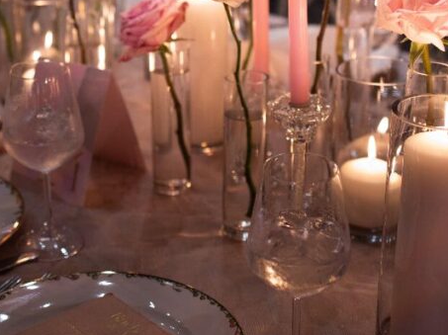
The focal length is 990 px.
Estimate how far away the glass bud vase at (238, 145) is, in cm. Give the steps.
Endpoints: (248, 72), (237, 239)
Real span ≈ 20.7 cm
Apparent span = √((248 − 237)² + (239 − 72)²) = 167 px
Depth = focal length × real span ÷ apparent span = 990 × 20.7 ÷ 167 = 122.7 cm
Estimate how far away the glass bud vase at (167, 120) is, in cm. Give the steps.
Endpoints: (167, 46), (172, 195)
Real span ≈ 20.2 cm
Apparent span = √((172 − 167)² + (195 − 46)²) = 149 px
Depth = focal length × real span ÷ apparent span = 990 × 20.2 ÷ 149 = 134.2 cm
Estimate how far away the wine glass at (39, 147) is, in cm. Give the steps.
Endpoints: (42, 59), (42, 256)
Real span ≈ 23.1 cm
Apparent span = 256 − 59 = 197 px
Depth = focal length × real span ÷ apparent span = 990 × 23.1 ÷ 197 = 116.1 cm
